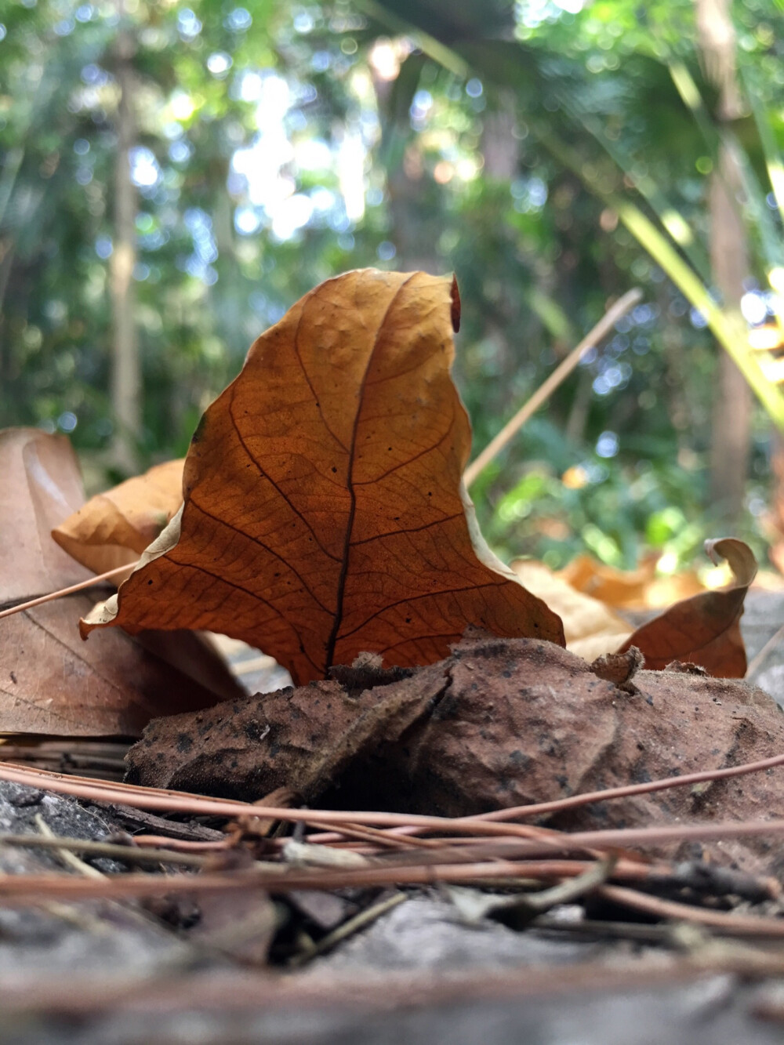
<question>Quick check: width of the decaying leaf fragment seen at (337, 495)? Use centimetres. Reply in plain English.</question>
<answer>Measured across, the decaying leaf fragment seen at (337, 495) comes to 6.7 cm.</answer>
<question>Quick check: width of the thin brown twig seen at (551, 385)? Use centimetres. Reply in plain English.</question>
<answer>Measured across, the thin brown twig seen at (551, 385) comes to 0.3 cm.</answer>
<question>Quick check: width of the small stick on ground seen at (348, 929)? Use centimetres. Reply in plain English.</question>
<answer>Measured across, the small stick on ground seen at (348, 929) comes to 0.2 cm.</answer>
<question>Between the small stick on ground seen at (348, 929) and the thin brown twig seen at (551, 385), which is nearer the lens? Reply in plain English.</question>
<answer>Of the two, the thin brown twig seen at (551, 385) and the small stick on ground seen at (348, 929), the one nearest the camera is the small stick on ground.</answer>
